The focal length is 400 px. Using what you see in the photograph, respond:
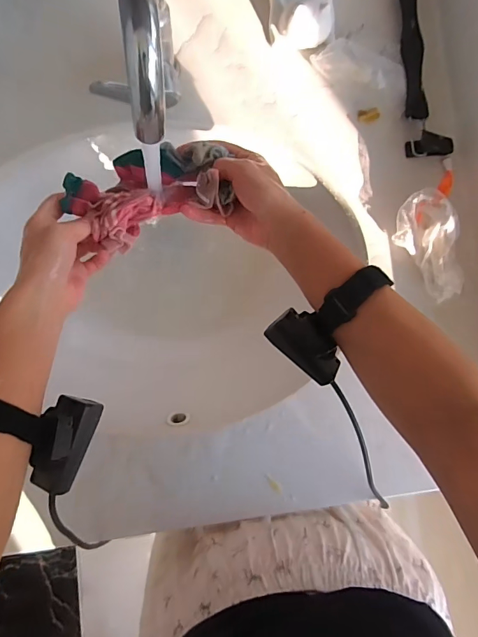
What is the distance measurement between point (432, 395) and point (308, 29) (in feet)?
1.43

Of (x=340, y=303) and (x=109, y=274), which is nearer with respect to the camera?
(x=340, y=303)

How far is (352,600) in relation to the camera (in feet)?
1.14

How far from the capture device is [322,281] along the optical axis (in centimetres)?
34.0

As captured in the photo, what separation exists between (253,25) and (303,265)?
354 mm

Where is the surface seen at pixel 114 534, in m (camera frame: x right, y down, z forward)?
(-0.128, 0.221, 0.431)

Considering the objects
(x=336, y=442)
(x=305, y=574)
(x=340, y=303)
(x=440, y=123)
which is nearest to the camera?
(x=340, y=303)

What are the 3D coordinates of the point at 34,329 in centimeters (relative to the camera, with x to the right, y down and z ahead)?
(-15.9, 0.8, 31.7)

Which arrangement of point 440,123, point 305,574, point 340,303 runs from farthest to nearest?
point 440,123, point 305,574, point 340,303

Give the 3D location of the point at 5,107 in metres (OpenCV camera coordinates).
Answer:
(-0.264, -0.238, 0.448)

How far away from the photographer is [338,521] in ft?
1.45

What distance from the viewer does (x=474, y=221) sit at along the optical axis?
0.48 metres

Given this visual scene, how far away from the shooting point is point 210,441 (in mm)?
446

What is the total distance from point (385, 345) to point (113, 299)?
0.37m

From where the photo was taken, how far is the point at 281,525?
42.2 centimetres

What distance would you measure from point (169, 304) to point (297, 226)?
0.27 meters

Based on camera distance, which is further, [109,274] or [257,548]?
[109,274]

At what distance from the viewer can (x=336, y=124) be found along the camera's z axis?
0.49 m

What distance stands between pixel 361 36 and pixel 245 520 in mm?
593

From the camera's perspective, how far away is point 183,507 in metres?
0.44

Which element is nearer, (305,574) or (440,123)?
(305,574)

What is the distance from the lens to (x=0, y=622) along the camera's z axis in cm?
116.9

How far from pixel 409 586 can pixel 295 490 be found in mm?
132
